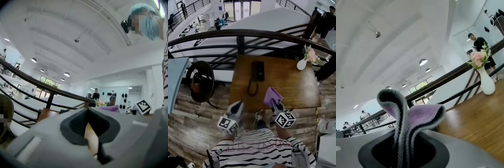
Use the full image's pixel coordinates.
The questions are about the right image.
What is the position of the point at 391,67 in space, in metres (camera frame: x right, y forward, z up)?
(-2.309, 5.509, 1.418)

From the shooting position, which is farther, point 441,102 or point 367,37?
point 367,37

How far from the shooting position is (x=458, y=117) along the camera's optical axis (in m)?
0.50

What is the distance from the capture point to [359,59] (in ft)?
9.77

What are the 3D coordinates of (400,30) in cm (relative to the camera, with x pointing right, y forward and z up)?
(-86.9, 320.4, 282.7)

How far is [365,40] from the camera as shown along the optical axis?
2432mm

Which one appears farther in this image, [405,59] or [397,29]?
[405,59]

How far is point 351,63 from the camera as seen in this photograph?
274.7cm

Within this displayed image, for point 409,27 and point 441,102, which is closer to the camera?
point 441,102

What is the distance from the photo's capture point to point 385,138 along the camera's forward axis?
5.6cm

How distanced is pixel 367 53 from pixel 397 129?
14.530ft

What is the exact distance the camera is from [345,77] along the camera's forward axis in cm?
297.0

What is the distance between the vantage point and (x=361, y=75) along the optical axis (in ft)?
13.01

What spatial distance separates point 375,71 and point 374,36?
289.0cm

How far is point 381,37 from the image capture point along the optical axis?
2879 mm

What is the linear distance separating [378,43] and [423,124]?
4278 millimetres

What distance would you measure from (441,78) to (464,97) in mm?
2160

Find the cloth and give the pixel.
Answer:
(416, 113)
